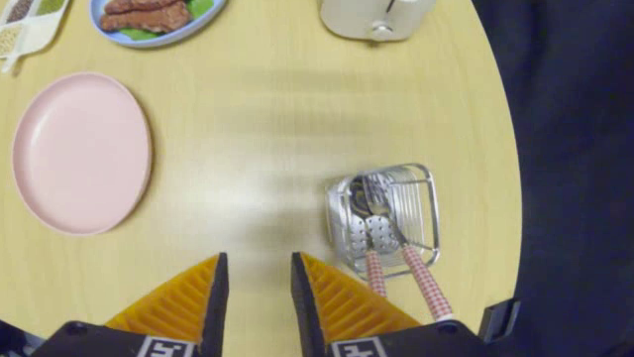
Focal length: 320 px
| deeper object, the spot at pixel (42, 216) vs the spot at pixel (499, 221) | The spot at pixel (499, 221) |
| deeper object, the spot at pixel (84, 219) vs the spot at pixel (207, 25) | The spot at pixel (207, 25) |
| Euclidean distance the spot at pixel (42, 216) to the spot at pixel (240, 261) | 0.242m |
| the spot at pixel (238, 35) / the spot at pixel (207, 25) distance | 0.046m |
| the spot at pixel (240, 261) distance to camera | 0.334m |
| depth to the spot at pixel (307, 228) | 0.347m |
